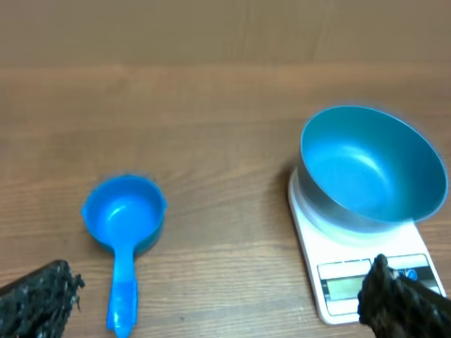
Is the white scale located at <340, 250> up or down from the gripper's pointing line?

down

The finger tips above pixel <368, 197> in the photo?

no

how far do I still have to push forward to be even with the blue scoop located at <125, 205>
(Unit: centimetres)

25.1 cm

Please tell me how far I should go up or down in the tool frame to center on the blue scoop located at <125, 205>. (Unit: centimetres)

13.5 cm down

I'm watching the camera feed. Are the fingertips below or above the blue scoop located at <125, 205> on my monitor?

below

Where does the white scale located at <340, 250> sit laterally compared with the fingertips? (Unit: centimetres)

13.8 cm right

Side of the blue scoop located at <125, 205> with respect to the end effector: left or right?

left

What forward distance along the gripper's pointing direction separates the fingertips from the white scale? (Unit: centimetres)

21.1 cm

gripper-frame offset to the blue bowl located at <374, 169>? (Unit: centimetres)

20.3 cm right, 10.8 cm down, 29.9 cm forward

